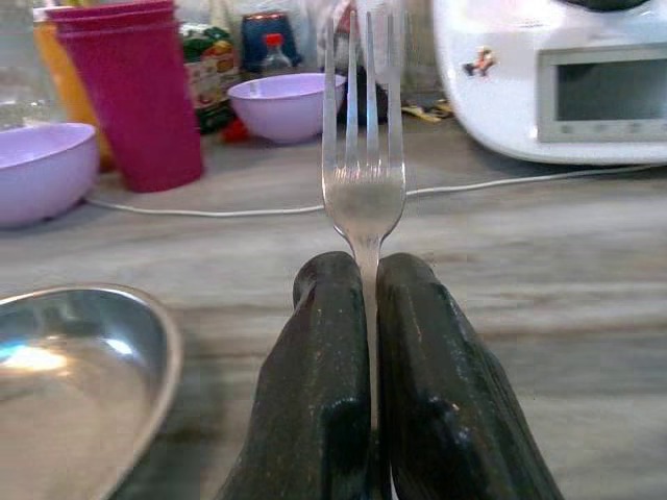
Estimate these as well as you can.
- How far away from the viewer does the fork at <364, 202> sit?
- 123 mm
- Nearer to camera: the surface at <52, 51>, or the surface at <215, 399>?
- The surface at <215, 399>
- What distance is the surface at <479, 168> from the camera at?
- 397 mm
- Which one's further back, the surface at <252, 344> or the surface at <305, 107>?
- The surface at <305, 107>
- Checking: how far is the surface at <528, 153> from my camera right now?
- 353 mm
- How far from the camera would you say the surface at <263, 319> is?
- 238 mm
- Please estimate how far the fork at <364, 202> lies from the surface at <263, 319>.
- 136 mm
